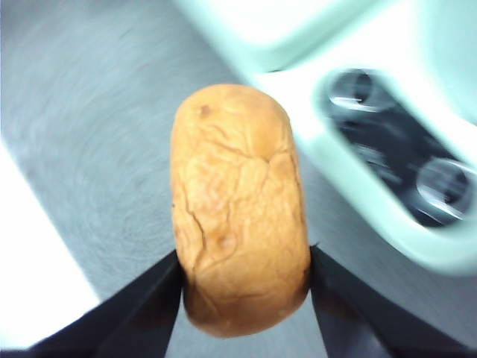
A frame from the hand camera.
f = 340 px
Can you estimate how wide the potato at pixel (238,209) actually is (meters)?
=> Approx. 0.041m
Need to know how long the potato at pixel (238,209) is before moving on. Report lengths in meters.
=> Approx. 0.080m
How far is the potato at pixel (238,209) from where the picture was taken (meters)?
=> Approx. 0.099m
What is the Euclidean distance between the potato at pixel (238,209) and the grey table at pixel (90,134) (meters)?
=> Approx. 0.265m
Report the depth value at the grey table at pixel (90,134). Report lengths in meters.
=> Approx. 0.316m
